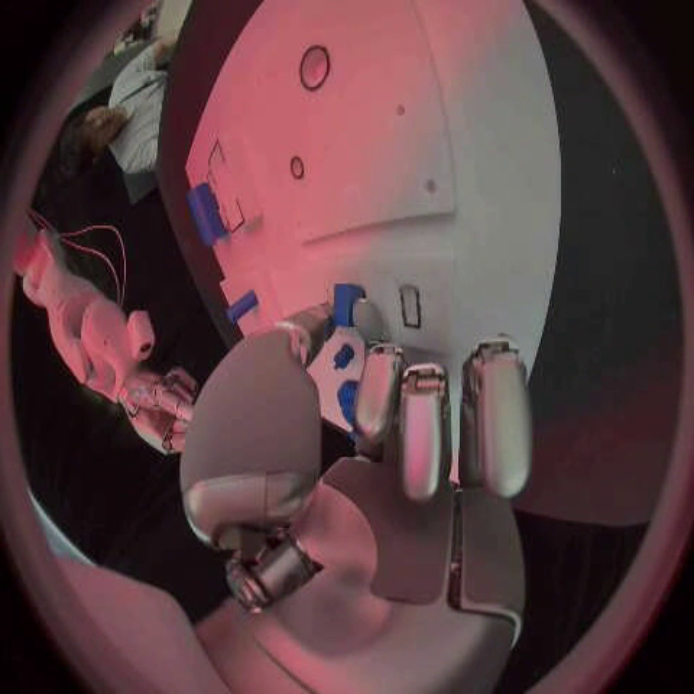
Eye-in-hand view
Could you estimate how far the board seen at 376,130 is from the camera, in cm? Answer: 7.1
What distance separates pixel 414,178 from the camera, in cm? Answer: 7.6
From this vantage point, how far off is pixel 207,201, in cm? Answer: 15.8
